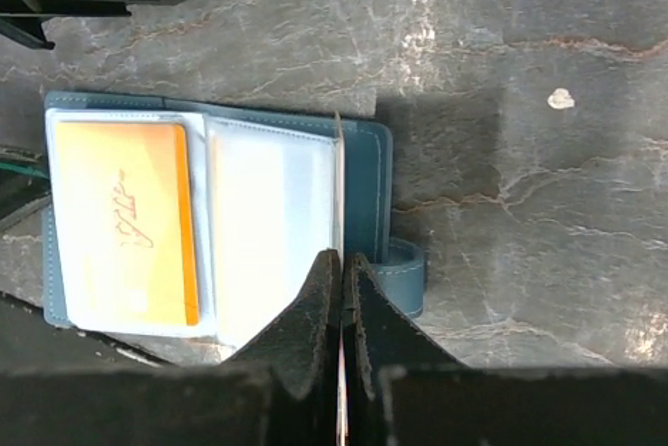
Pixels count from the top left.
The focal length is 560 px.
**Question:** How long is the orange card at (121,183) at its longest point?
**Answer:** Roughly 3.4 in.

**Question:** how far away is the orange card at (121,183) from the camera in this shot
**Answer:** Depth: 8.8 in.

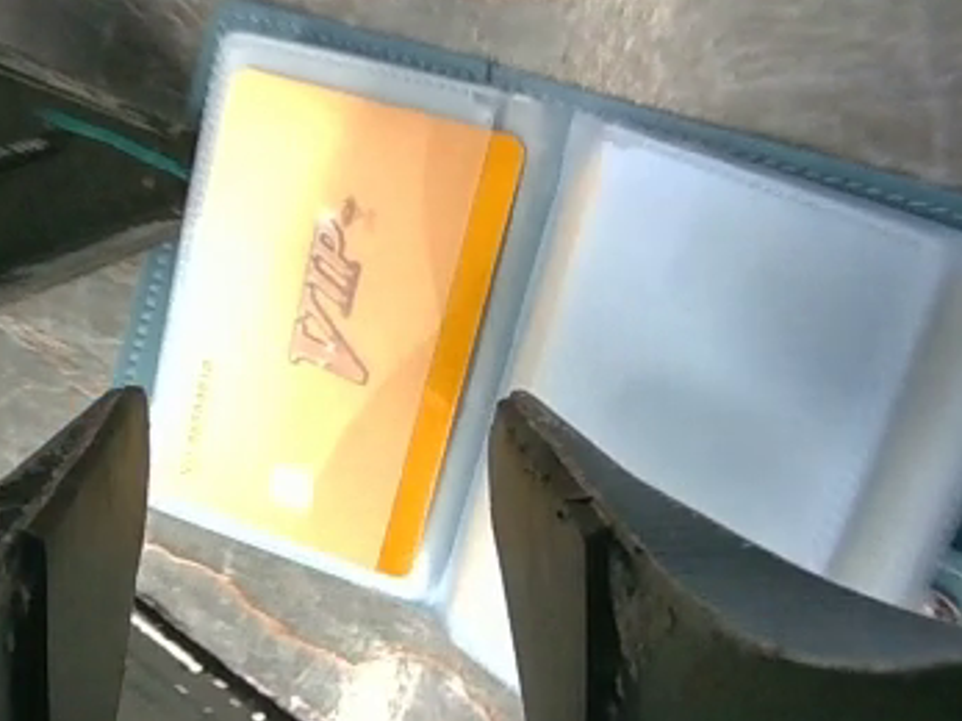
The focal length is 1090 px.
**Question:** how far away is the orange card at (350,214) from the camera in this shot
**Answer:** Depth: 7.5 in.

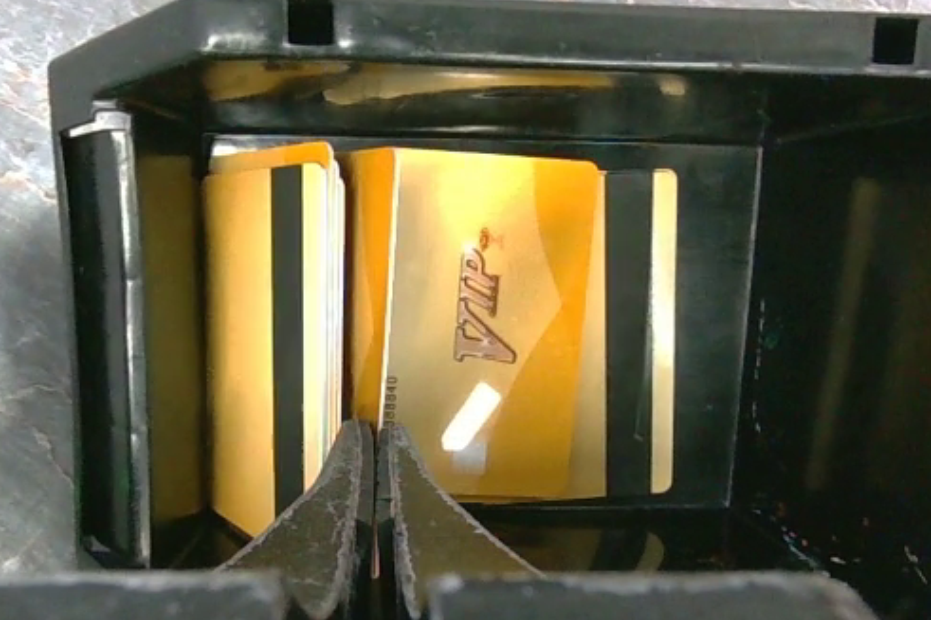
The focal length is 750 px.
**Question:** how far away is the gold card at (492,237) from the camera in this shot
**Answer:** Depth: 6.5 in.

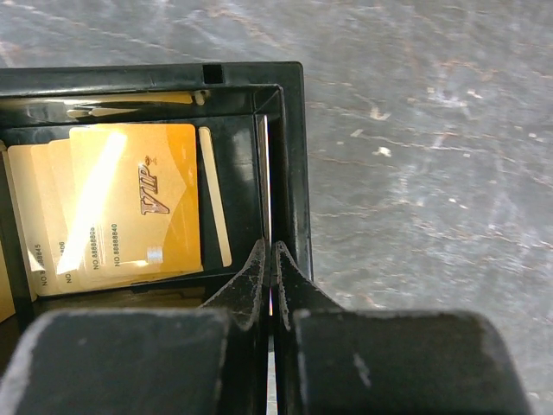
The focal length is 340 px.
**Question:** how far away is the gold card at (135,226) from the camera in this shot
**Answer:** Depth: 6.9 in.

